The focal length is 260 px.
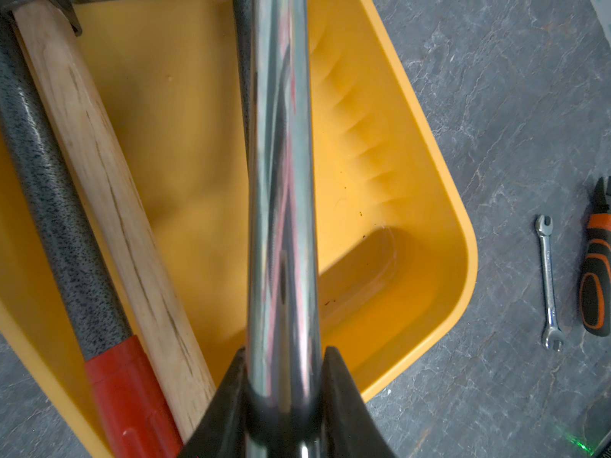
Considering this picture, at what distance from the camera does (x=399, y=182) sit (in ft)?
0.668

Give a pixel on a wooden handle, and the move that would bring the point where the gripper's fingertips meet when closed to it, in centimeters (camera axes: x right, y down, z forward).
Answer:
[108,178], offset (-10.3, -7.5, 3.8)

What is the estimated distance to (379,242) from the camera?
0.777ft

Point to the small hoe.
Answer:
[280,158]

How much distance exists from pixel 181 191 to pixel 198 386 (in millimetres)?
128

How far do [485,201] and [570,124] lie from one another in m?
0.140

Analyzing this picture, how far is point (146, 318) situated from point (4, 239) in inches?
3.27

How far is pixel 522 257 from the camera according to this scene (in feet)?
0.953

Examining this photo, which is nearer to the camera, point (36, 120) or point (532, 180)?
point (36, 120)

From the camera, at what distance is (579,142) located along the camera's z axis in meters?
0.309

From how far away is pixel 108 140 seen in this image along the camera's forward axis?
139mm

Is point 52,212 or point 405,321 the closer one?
point 52,212

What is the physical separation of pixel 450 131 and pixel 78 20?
32.1cm

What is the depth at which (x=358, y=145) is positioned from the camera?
0.219 meters

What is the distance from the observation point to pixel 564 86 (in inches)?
11.88

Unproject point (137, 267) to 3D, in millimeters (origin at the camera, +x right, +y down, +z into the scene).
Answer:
(-91, 19, 132)

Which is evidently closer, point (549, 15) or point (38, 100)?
point (38, 100)

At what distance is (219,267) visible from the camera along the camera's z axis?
20.0 cm

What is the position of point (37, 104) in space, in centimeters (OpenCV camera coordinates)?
(-15.1, -6.5, 13.1)
